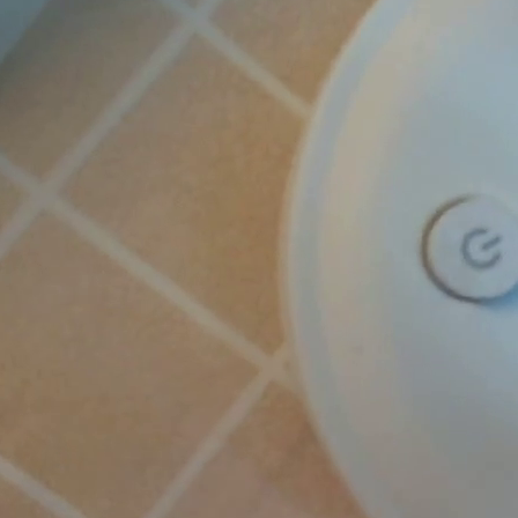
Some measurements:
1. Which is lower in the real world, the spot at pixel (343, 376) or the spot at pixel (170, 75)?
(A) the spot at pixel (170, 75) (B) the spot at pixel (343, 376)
(A)
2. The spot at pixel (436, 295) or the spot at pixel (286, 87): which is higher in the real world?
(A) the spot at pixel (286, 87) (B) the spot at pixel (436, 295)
(B)
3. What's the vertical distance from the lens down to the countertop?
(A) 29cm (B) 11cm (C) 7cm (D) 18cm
(D)
